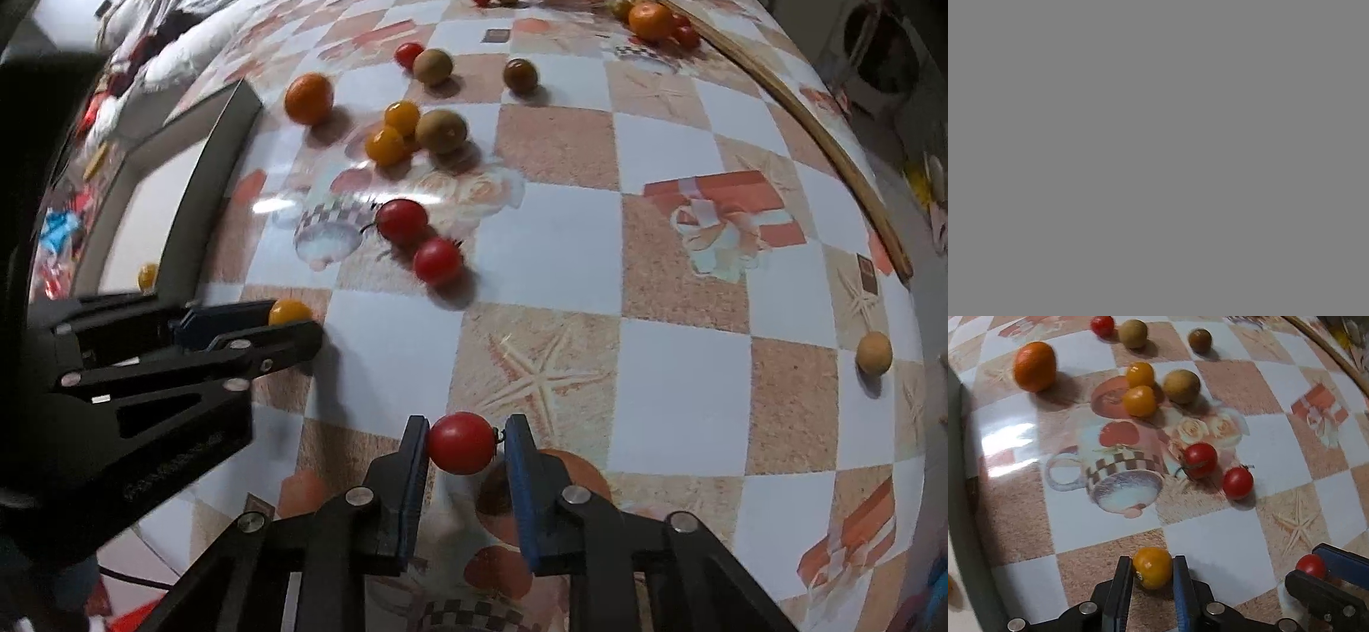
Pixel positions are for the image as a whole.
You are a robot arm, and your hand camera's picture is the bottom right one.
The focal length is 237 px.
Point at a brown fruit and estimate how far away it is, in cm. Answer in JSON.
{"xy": [1181, 385], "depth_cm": 14.3}
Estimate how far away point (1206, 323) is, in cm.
19.4
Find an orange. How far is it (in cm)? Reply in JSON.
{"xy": [1035, 366], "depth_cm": 12.5}
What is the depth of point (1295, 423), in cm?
17.3
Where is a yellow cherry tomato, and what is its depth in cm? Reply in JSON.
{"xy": [1153, 571], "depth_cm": 11.2}
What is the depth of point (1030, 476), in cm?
13.8
